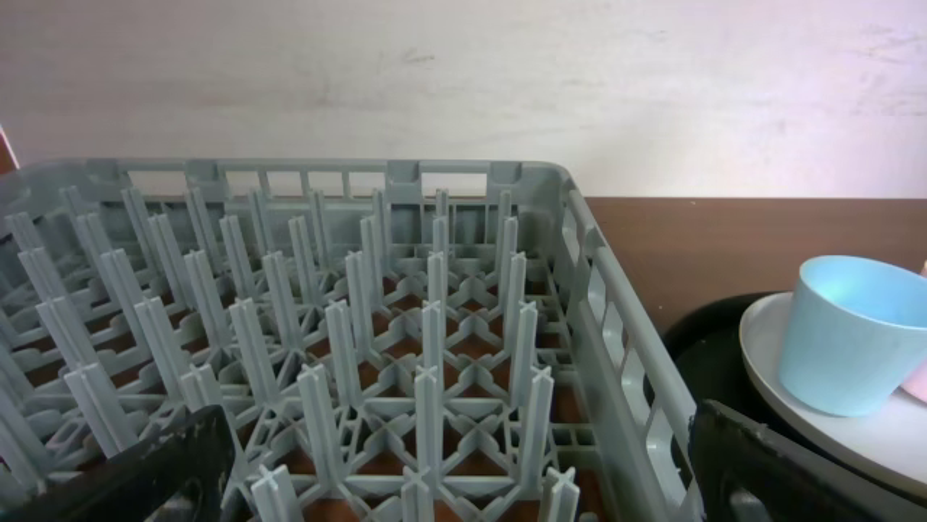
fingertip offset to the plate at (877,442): 26 centimetres to the right / 16 centimetres down / 14 centimetres forward.
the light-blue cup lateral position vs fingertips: 23 centimetres to the right.
